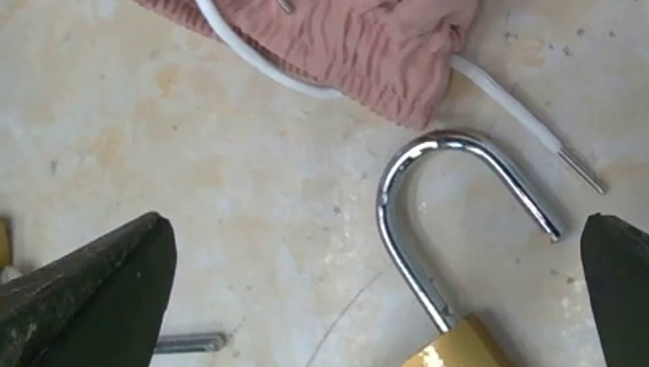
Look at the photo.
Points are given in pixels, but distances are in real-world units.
direct distance pixel (437, 138)–pixel (522, 99): 3.2 cm
pixel (592, 18) depth: 21.6 cm
distance from camera to pixel (522, 99): 22.9 cm
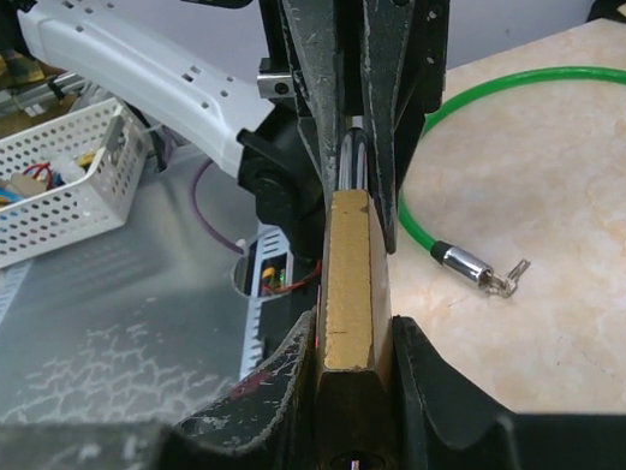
direct distance pixel (299, 150)–pixel (424, 375): 33.0 cm
pixel (173, 284) depth: 57.9 cm
distance from camera to pixel (328, 368): 8.4 cm
